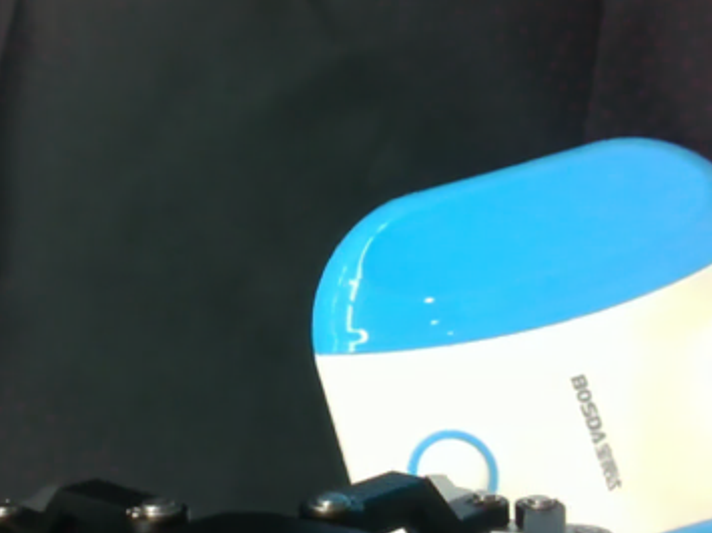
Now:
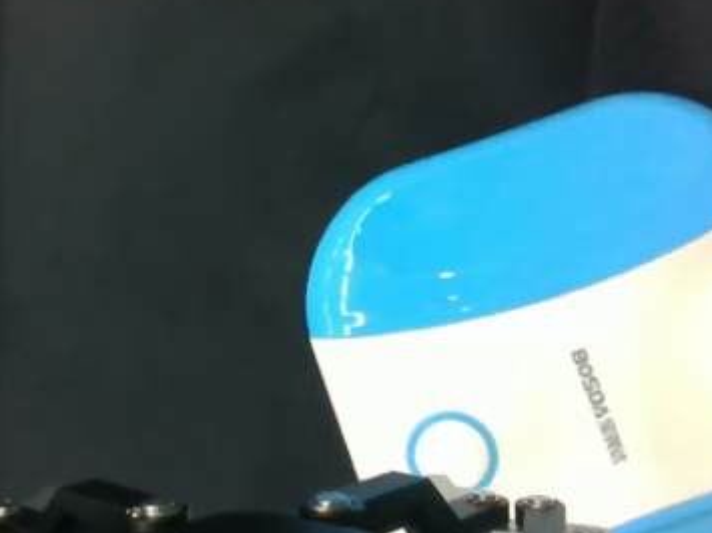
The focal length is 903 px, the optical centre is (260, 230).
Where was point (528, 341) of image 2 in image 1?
[528, 365]
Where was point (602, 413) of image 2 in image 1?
[599, 439]
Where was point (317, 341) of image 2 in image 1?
[322, 357]
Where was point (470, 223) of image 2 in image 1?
[474, 249]
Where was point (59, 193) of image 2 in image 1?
[72, 201]
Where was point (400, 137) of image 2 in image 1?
[407, 167]
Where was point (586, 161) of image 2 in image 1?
[586, 196]
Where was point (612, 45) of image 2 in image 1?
[610, 93]
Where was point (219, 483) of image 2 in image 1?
[214, 499]
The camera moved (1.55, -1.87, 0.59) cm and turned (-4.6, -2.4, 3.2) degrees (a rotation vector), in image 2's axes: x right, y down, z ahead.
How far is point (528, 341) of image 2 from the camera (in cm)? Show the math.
In image 1: (528, 365)
Lens distortion: small
Without the rotation = (528, 365) rotated by (4.6, 2.4, -3.2) degrees = (573, 277)
Parallax in y = 277 - 341 = -64 px
Pixels from centre = 277 - 230 = 47 px
Depth = (focal length * move down - pixels from centre * move ahead) / parallax = (903 * (-1.87) - 47 * 0.59) / (-64) = (-1688.61 - 27.73) / (-64) = -1716.34 / (-64) = 26.8 cm
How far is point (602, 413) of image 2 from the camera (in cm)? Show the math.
In image 1: (599, 439)
Lens distortion: small
Without the rotation = (599, 439) rotated by (4.6, 2.4, -3.2) degrees = (647, 347)
Parallax in y = 347 - 413 = -66 px
Pixels from centre = 347 - 230 = 117 px
Depth = (focal length * move down - pixels from centre * move ahead) / parallax = (903 * (-1.87) - 117 * 0.59) / (-66) = (-1688.61 - 69.03) / (-66) = -1757.64 / (-66) = 26.6 cm
